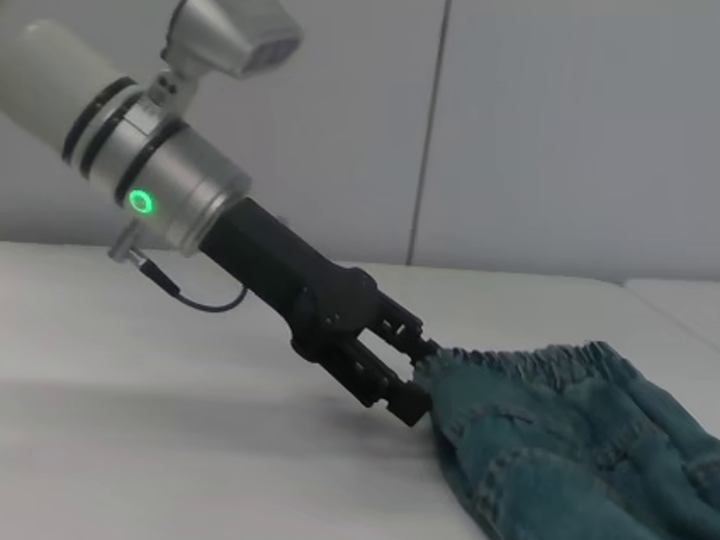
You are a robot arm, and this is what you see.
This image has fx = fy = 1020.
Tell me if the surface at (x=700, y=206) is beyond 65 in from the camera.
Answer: No
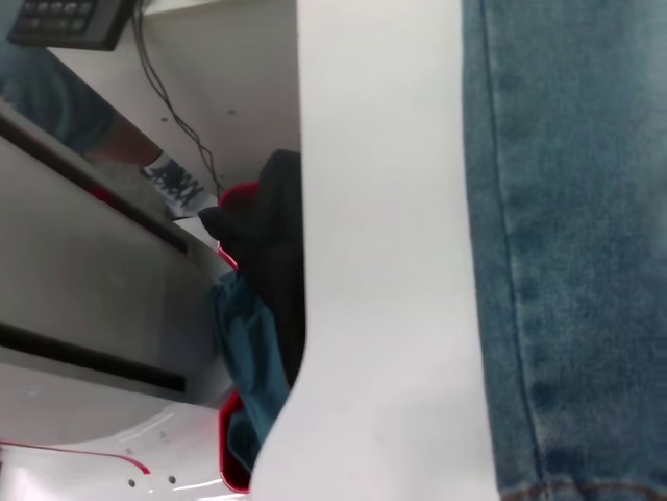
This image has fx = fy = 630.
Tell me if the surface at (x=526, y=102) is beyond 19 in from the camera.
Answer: No
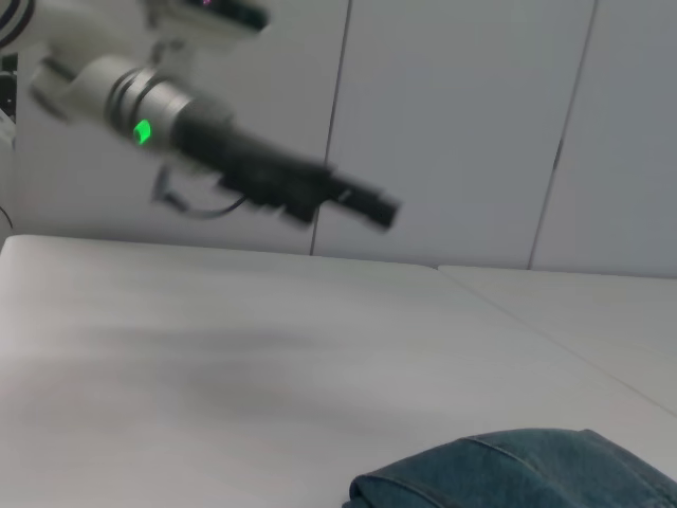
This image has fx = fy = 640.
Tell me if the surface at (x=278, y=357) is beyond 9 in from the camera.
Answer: Yes
